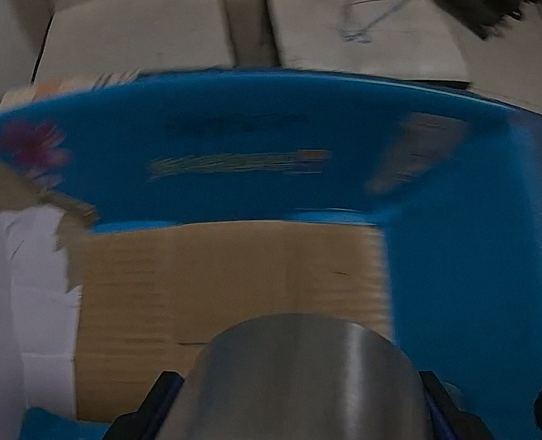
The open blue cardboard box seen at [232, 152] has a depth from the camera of 22.4 cm.
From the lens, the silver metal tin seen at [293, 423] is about 6.4 cm away.
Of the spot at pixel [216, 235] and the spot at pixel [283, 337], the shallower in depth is the spot at pixel [283, 337].
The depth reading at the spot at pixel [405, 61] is 68.9 cm.
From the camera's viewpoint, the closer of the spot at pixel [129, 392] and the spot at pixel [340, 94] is the spot at pixel [340, 94].
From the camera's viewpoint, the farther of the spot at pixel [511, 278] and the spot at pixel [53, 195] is the spot at pixel [53, 195].
